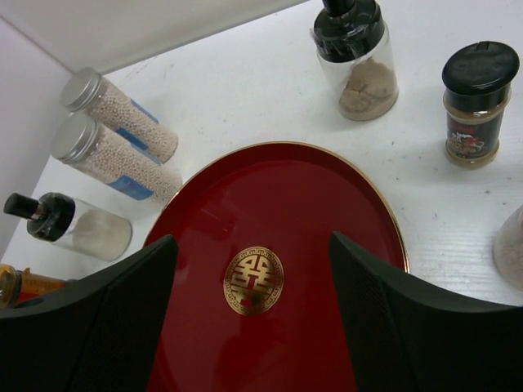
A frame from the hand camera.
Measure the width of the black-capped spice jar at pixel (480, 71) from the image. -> ~40 millimeters
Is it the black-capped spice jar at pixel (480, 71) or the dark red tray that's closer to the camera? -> The black-capped spice jar
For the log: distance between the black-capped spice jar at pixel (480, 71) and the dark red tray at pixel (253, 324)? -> ~273 millimeters
